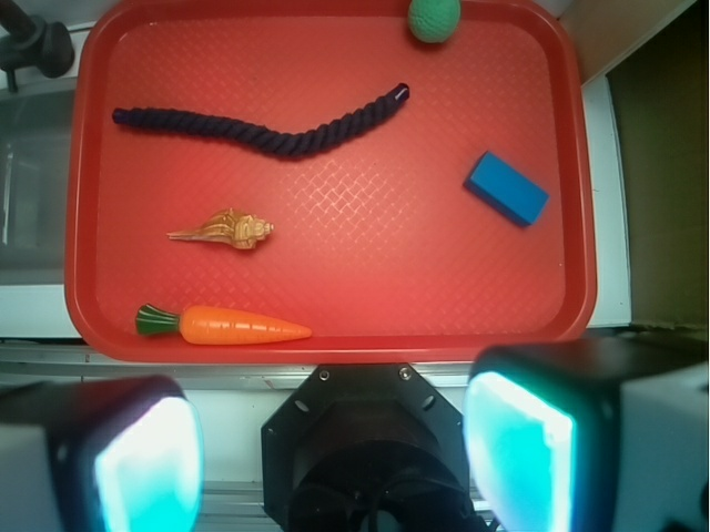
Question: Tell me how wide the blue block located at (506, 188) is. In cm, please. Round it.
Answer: 3 cm

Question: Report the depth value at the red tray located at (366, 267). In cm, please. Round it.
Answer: 29 cm

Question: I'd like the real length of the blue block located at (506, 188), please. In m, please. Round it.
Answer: 0.06 m

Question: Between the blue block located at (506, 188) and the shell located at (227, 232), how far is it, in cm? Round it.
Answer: 21 cm

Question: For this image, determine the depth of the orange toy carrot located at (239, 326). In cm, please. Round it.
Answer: 26 cm

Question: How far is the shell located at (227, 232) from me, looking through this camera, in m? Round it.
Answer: 0.26 m

